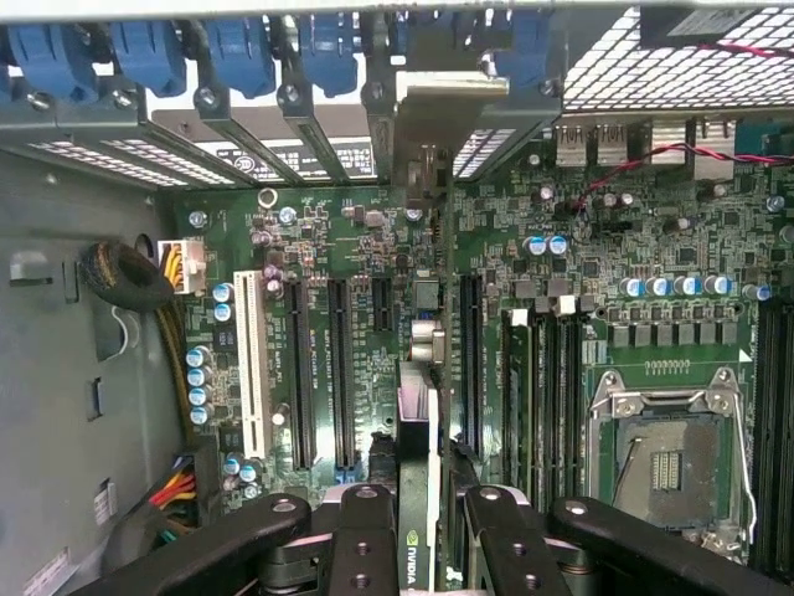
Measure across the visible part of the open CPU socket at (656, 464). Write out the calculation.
True size ~ 7.5 cm
Edges: (590, 467), (746, 460)
Apparent size = sqrt((746 - 590)**2 + (467 - 460)**2) = 156 px
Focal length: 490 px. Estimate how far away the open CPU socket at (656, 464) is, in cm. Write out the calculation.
Distance = focal length * true size / apparent size = 490 * 7.5 / 156 = 23.6 cm
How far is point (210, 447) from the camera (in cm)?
22.6
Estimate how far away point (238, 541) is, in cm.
8.6
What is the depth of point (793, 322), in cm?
22.7
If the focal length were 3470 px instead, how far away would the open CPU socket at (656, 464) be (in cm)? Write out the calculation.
Distance = focal length * true size / apparent size = 3470 * 7.5 / 156 = 166.8 cm
